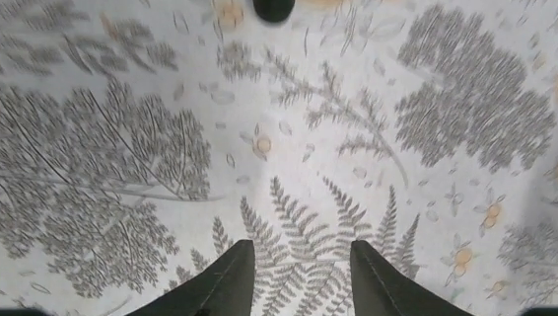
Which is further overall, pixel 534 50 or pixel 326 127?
pixel 534 50

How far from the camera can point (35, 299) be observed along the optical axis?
0.690 feet

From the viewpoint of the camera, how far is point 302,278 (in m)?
0.245

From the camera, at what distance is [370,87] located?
23.6 cm

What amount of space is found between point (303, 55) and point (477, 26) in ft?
0.358

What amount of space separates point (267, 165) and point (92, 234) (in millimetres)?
94

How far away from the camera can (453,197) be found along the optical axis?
0.262 metres

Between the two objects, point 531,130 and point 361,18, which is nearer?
point 361,18

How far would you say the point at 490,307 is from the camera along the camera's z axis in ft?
0.936

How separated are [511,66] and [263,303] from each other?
0.208 m

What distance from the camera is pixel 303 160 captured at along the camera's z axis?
233mm

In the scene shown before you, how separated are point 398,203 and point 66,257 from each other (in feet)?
0.599

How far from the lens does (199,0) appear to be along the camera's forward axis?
0.208 m

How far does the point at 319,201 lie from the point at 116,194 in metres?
0.106

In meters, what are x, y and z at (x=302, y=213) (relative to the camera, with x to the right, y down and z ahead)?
(0.013, 0.032, 0.238)

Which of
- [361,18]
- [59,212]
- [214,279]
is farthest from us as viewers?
[361,18]

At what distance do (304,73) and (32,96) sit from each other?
0.127 m

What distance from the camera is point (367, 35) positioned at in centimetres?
23.0

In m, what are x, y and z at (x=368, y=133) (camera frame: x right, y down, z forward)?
(0.051, -0.013, 0.240)

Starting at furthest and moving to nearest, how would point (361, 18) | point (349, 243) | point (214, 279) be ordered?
point (349, 243), point (361, 18), point (214, 279)

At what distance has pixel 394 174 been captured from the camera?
0.814 ft

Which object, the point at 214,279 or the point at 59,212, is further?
the point at 59,212

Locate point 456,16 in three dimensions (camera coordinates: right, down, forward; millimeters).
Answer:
(102, -81, 241)
